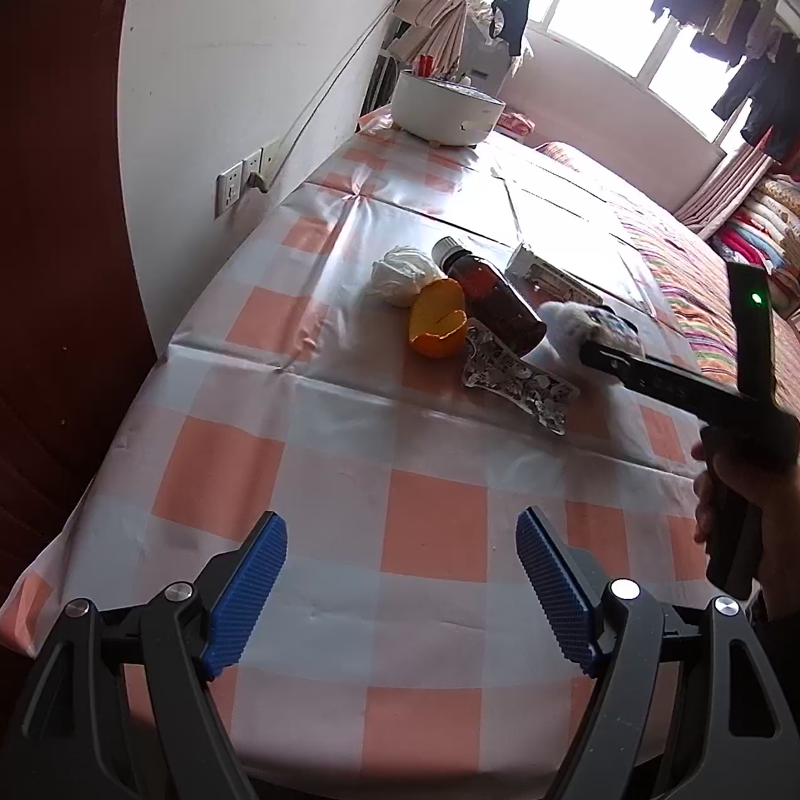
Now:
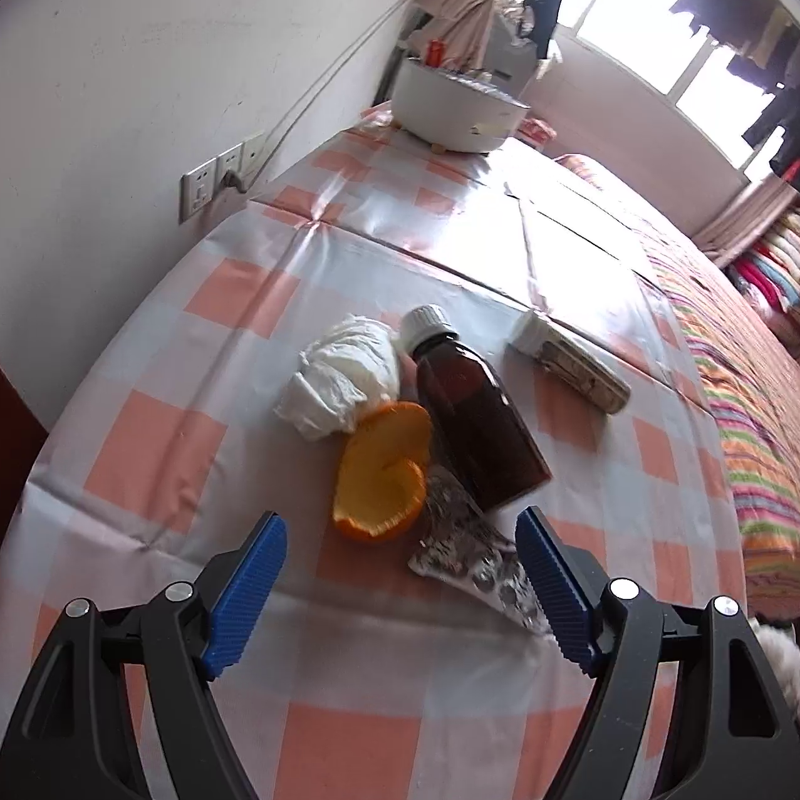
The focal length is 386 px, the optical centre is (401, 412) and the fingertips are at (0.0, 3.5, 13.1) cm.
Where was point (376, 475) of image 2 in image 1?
[433, 324]
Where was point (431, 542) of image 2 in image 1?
[474, 370]
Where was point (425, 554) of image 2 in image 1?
[470, 376]
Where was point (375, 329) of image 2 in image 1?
[419, 248]
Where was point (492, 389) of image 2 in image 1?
[502, 283]
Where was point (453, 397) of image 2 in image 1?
[476, 289]
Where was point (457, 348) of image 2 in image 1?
[474, 258]
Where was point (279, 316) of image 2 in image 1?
[348, 249]
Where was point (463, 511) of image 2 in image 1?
[493, 350]
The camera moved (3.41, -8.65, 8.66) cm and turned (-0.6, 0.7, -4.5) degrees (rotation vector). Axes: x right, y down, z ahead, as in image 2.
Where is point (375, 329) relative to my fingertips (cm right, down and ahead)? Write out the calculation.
In image 1: (419, 248)
Lens distortion: too large to triangulate
Depth by eye ≈ 19.3 cm
Right of the camera = (x - centre x) · depth / focal length = (375 - 401) · 19.3 / 386 = -1.3 cm
Down from the camera = (y - centre y) · depth / focal length = (329 - 412) · 19.3 / 386 = -4.2 cm
Offset = (right, down, depth) - fingertips = (-1.3, -4.2, 19.3) - (0.0, 3.5, 13.1) = (-1.3, -7.7, 6.2) cm
Between the fingers? no
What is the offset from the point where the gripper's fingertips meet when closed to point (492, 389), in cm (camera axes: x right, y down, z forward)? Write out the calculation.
In image 1: (502, 283)
Lens distortion: too large to triangulate
Depth by eye ≈ 18.4 cm
Right of the camera = (x - centre x) · depth / focal length = (492 - 401) · 18.4 / 386 = 4.3 cm
Down from the camera = (y - centre y) · depth / focal length = (389 - 412) · 18.4 / 386 = -1.1 cm
Offset = (right, down, depth) - fingertips = (4.3, -1.1, 18.4) - (0.0, 3.5, 13.1) = (4.3, -4.6, 5.3) cm
Between the fingers? no
